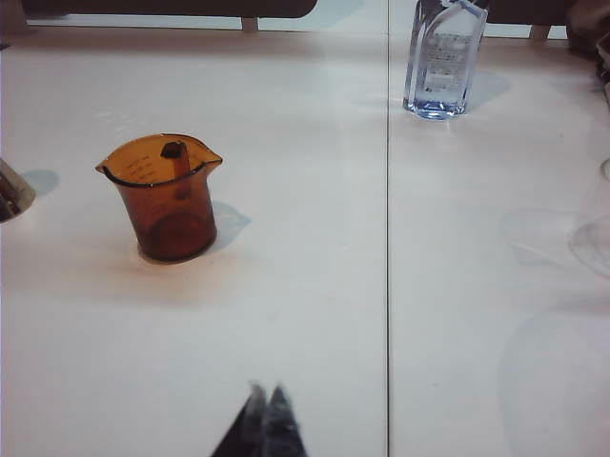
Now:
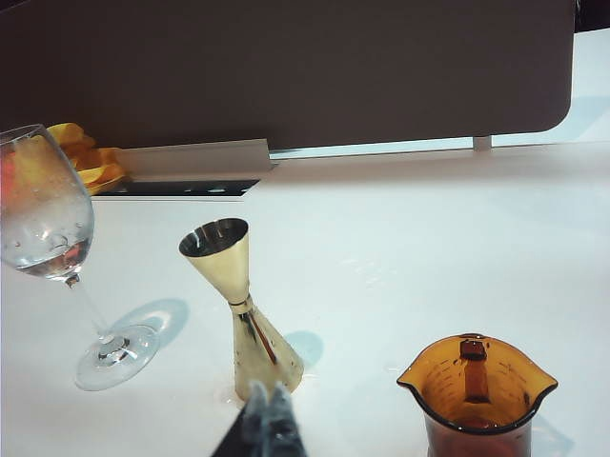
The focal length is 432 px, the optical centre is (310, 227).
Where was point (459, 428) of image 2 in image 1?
[134, 186]
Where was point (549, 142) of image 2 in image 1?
[306, 29]
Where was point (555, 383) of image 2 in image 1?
[219, 159]
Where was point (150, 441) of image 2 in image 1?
out of view
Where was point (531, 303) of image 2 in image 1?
[251, 141]
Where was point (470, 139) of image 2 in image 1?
[238, 20]
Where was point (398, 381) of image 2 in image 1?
[95, 167]
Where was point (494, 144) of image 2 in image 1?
[260, 27]
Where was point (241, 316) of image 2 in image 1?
out of view
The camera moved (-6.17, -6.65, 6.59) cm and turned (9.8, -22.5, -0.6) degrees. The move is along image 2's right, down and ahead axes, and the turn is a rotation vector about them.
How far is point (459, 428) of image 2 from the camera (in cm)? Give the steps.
In image 1: (134, 186)
Lens distortion: small
Without the rotation = (134, 186) rotated by (-9.8, 22.5, 0.6) degrees = (313, 260)
Disparity in y = 260 - 428 = -168 px
Pixels from centre = 260 - 227 = 33 px
Depth = (focal length × move down - pixels from centre × move ahead) / disparity = (432 × (-6.65) - 33 × 6.59) / (-168) = (-2872.8 - 217.47) / (-168) = -3090.27 / (-168) = 18.4 cm
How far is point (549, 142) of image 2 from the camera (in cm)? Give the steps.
In image 1: (306, 29)
Lens distortion: small
Without the rotation = (306, 29) rotated by (-9.8, 22.5, 0.6) degrees = (481, 103)
Disparity in x = 481 - 549 = -68 px
Pixels from centre = 481 - 310 = 171 px
Depth = (focal length × move right - pixels from centre × move ahead) / disparity = (432 × (-6.17) - 171 × 6.59) / (-68) = (-2665.44 - 1126.89) / (-68) = -3792.33 / (-68) = 55.8 cm
